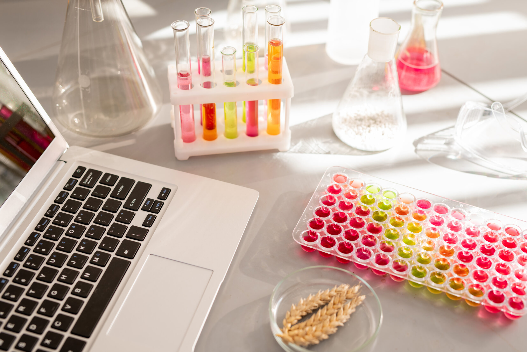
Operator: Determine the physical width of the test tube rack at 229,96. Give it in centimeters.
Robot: about 11.6cm
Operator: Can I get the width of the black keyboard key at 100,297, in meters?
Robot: about 0.016m
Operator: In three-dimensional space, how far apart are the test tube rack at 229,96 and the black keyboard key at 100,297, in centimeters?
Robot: about 22.4cm
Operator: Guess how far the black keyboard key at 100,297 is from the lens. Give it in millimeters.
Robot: about 604mm
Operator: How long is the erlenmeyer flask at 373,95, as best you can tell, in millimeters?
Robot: about 137mm
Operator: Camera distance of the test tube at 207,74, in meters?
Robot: about 0.695m
